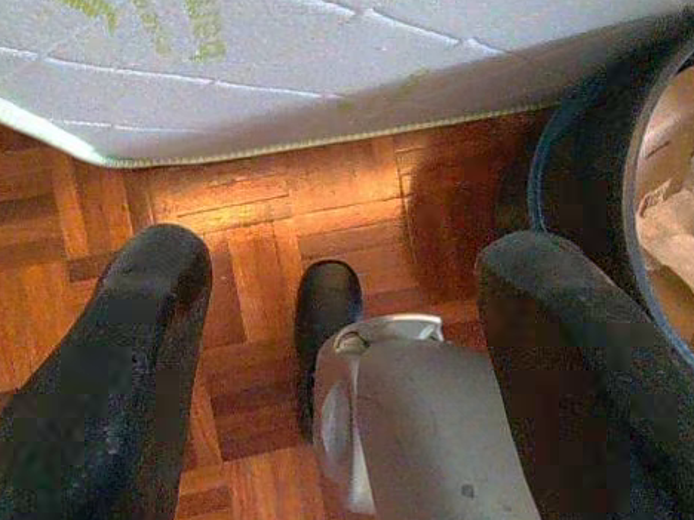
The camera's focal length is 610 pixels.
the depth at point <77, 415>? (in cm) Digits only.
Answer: 5.9
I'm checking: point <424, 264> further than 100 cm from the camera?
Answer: No.
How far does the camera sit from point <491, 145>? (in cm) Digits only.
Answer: 66.6
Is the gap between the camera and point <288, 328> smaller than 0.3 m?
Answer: No.
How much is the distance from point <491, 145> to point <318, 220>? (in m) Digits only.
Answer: 0.205
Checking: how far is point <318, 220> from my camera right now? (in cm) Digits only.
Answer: 65.6
